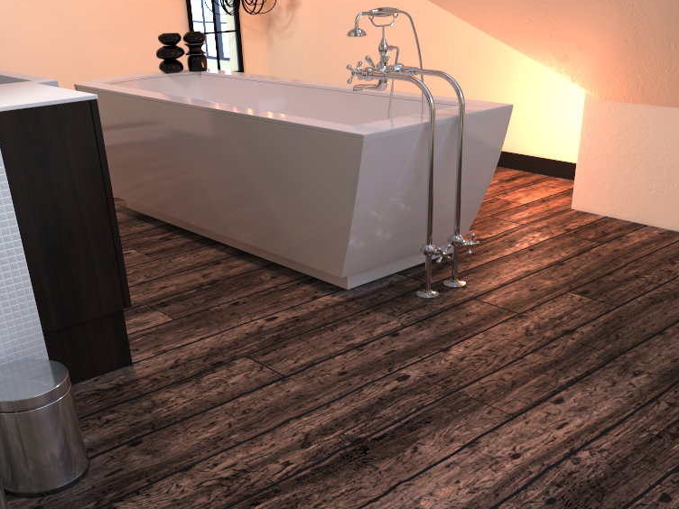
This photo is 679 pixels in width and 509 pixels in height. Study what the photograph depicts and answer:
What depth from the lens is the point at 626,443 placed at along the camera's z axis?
6.79ft

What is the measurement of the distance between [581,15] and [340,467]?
2383 mm

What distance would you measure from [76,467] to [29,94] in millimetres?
1056

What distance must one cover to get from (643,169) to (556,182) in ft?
2.85

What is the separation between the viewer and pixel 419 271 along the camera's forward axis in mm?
3309

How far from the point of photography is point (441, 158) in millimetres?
2983

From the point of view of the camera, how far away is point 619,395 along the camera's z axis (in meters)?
2.30

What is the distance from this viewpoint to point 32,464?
1863mm

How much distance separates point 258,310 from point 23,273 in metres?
1.12

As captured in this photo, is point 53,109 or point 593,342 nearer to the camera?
point 53,109

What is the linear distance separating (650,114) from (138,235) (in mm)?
2438

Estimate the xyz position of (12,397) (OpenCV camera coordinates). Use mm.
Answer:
(-746, 326, 1797)

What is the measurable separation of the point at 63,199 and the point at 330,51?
3982mm

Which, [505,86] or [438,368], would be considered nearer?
[438,368]

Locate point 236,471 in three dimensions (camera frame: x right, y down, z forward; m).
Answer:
(-0.26, 0.55, 1.99)

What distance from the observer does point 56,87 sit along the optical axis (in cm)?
240

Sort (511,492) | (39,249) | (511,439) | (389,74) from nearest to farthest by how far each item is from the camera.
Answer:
1. (511,492)
2. (511,439)
3. (39,249)
4. (389,74)

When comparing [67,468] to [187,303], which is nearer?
[67,468]

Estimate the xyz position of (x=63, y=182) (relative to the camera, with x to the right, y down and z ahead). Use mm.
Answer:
(-765, -198, 2233)

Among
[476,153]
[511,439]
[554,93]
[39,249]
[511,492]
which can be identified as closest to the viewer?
[511,492]

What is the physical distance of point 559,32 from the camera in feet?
12.0

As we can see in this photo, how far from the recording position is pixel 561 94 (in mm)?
4620

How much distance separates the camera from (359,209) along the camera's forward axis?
281cm
